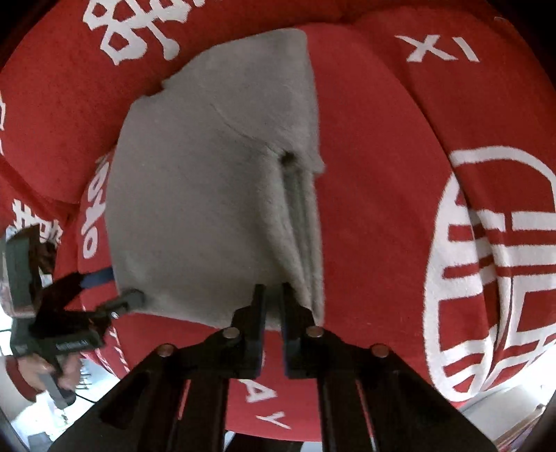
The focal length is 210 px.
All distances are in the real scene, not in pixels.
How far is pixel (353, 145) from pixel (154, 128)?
19.1 centimeters

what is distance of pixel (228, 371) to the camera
6.1 centimeters

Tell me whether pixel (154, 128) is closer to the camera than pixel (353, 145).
no

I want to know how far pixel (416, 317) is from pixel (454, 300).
3.3 centimeters

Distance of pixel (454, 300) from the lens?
10.6 centimeters

